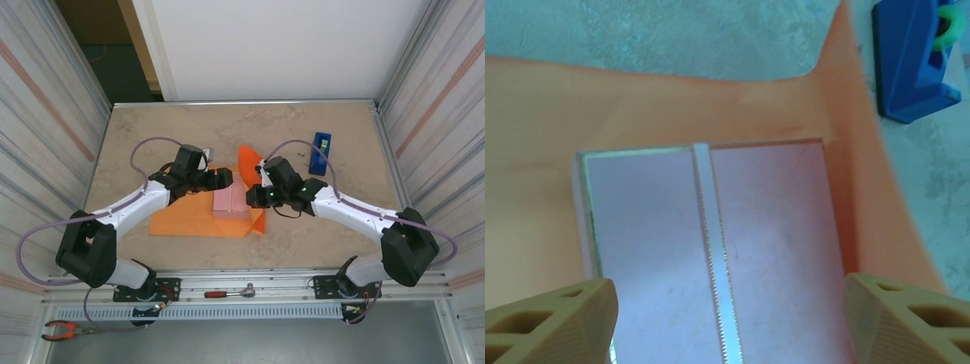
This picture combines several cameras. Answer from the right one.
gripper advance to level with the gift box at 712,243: 0.048 m.
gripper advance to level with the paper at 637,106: 0.137 m.
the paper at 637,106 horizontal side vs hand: Left.
